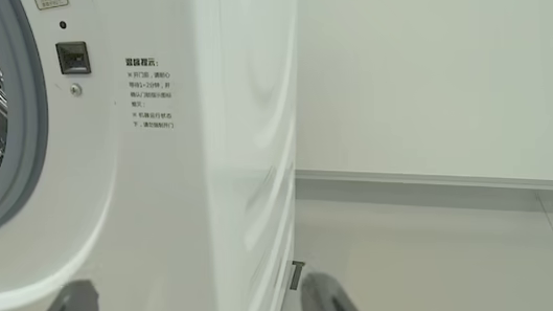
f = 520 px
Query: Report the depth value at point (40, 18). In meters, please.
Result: 0.345
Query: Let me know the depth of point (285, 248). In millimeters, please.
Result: 772
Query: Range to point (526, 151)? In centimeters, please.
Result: 101.1
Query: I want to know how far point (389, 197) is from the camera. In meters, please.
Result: 1.133
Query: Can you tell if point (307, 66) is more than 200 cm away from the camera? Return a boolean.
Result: False
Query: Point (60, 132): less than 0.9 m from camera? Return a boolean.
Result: True
